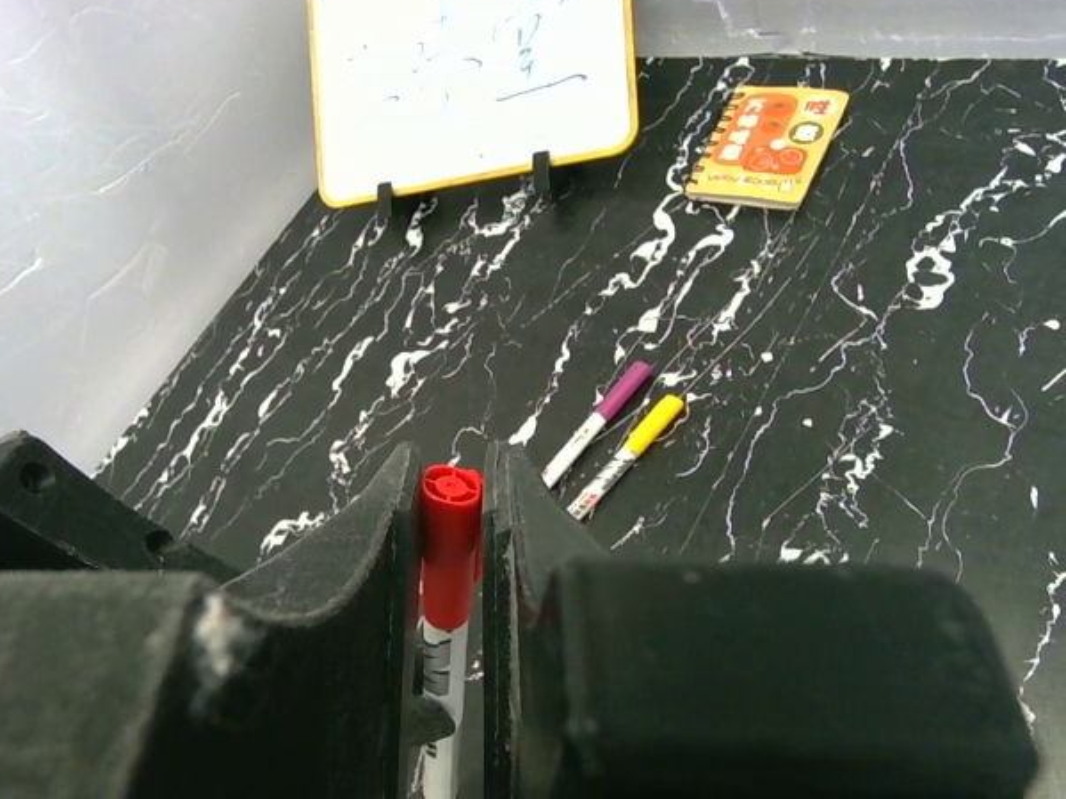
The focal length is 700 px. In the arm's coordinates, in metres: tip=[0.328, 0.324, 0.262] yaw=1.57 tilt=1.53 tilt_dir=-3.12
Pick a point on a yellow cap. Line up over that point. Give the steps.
Yellow cap: at (671, 406)
Where the gripper would land: (704, 691)
Gap right in the image ≈ 0.012 m, after correcting for the viewing angle (in raw pixels, the point is left of the landing spot)
Gap up in the image ≈ 0.150 m
Image right, in the arm's axes = (cos(yaw), sin(yaw)) = (cos(1.57), sin(1.57)) = (0.001, 1.000)
Image up, in the arm's axes = (-sin(yaw), cos(yaw)) = (-1.000, 0.001)
Move = gap right · image right + gap up · image up = 0.012 · (0.001, 1.000) + 0.150 · (-1.000, 0.001) = (-0.150, 0.012) m
Target = tip + move = (0.328, 0.324) + (-0.150, 0.012) = (0.178, 0.336) m
Length of the move = √((-0.150)² + 0.012²) = 0.150 m
Already lined up (within 0.02 m)? 0.150 ≥ 0.02, so no
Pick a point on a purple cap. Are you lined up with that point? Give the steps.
Purple cap: at (636, 376)
Where the gripper would land: (704, 691)
Gap right in the image ≈ -0.005 m
Gap up in the image ≈ 0.177 m
Image right, in the arm's axes = (cos(yaw), sin(yaw)) = (cos(1.57), sin(1.57)) = (0.001, 1.000)
Image up, in the arm's axes = (-sin(yaw), cos(yaw)) = (-1.000, 0.001)
Move = gap right · image right + gap up · image up = -0.005 · (0.001, 1.000) + 0.177 · (-1.000, 0.001) = (-0.177, -0.005) m
Target = tip + move = (0.328, 0.324) + (-0.177, -0.005) = (0.151, 0.319) m
Length of the move = √((-0.177)² + (-0.005)²) = 0.177 m
Lined up (within 0.02 m)? 0.177 ≥ 0.02, so no
